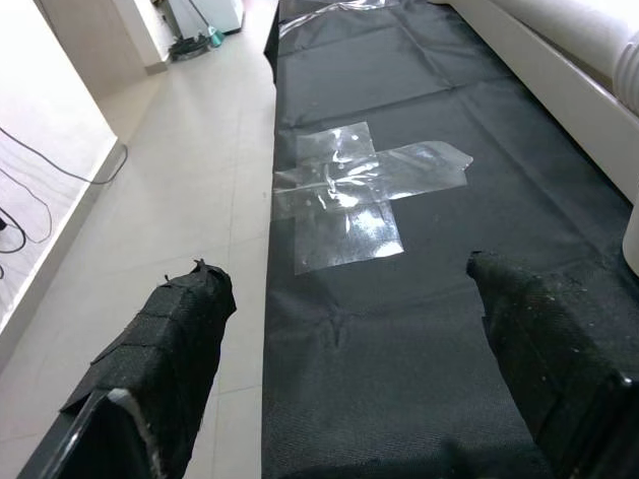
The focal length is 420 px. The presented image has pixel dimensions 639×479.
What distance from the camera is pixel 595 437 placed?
0.061 metres

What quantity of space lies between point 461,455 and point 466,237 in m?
0.107

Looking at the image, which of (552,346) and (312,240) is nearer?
(552,346)

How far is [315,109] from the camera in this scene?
0.362 m

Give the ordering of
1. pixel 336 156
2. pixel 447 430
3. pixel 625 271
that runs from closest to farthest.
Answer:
pixel 447 430, pixel 625 271, pixel 336 156

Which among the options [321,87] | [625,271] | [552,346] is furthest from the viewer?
[321,87]

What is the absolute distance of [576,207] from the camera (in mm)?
208

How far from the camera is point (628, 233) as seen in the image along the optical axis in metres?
0.174

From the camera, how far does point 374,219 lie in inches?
9.34

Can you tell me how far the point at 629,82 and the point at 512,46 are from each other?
0.155 m

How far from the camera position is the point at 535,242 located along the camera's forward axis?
198 mm

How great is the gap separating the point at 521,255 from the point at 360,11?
45.9 cm

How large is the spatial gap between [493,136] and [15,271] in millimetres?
1482

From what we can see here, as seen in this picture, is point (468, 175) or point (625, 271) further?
point (468, 175)

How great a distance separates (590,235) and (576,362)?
15.7cm

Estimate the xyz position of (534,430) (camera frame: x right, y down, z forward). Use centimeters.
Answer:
(4.0, 3.5, 7.6)

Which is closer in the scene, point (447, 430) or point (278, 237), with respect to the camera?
point (447, 430)

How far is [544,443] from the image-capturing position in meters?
0.073

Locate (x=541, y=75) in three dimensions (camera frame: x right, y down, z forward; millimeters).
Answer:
(149, -110, 275)

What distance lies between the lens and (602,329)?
0.209ft

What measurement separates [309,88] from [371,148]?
138 mm

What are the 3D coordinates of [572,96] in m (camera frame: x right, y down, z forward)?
(0.149, -0.084, 0.240)

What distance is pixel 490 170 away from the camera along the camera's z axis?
0.245 meters
